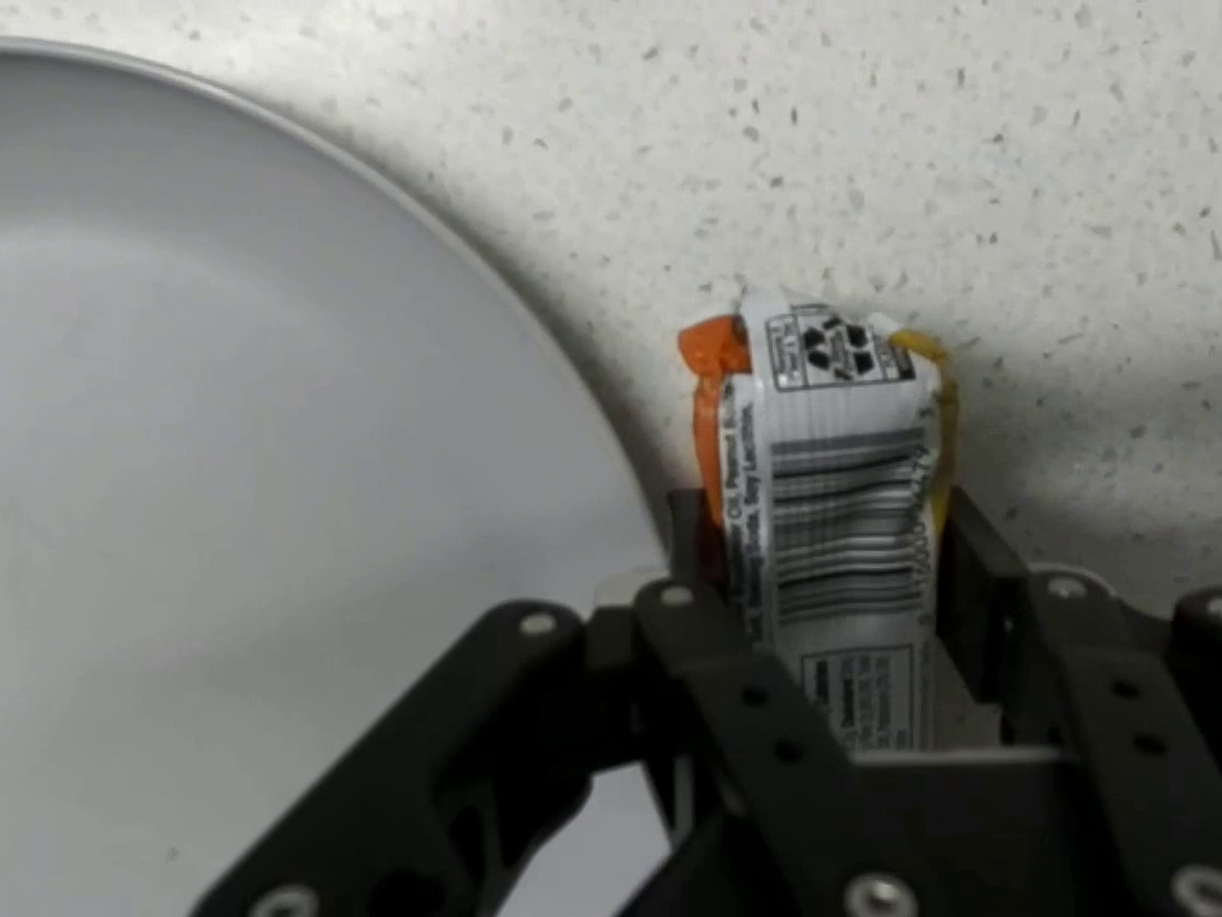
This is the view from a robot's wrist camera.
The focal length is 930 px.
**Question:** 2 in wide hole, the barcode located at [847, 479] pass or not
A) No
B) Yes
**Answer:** B)

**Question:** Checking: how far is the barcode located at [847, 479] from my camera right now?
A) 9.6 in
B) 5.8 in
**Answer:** B)

